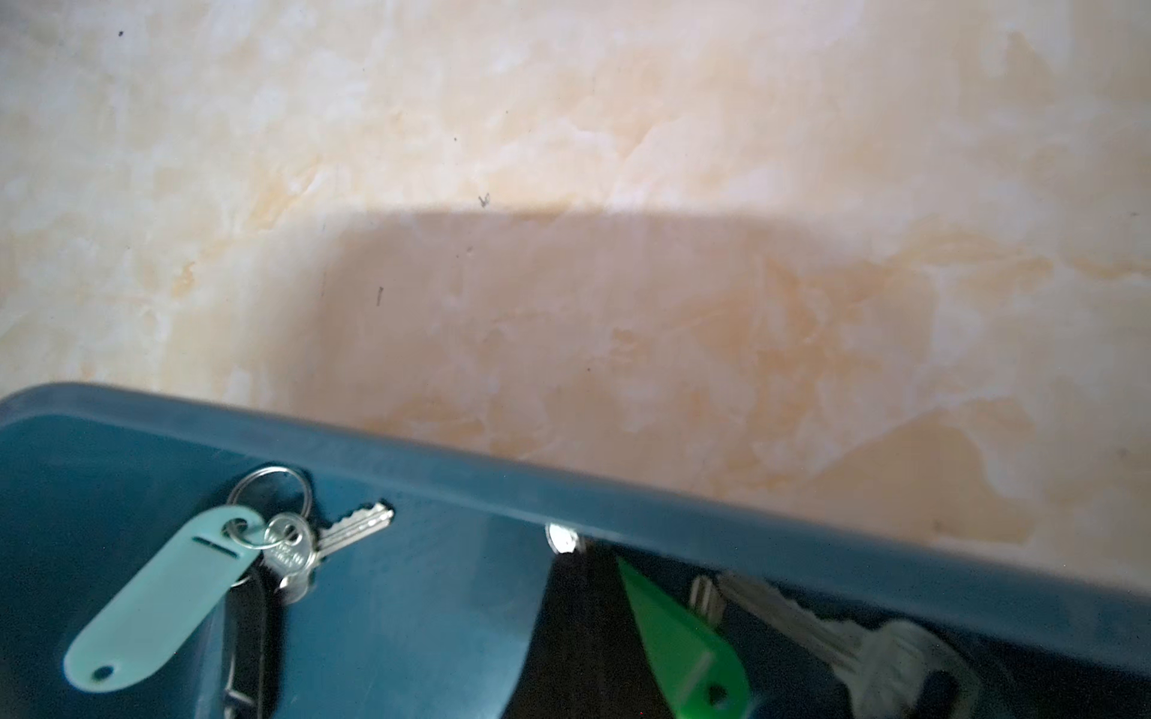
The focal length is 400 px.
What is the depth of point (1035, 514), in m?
0.089
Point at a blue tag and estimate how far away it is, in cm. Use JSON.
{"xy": [162, 605], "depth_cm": 11.2}
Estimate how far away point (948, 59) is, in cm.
10.6
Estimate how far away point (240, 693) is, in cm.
12.4
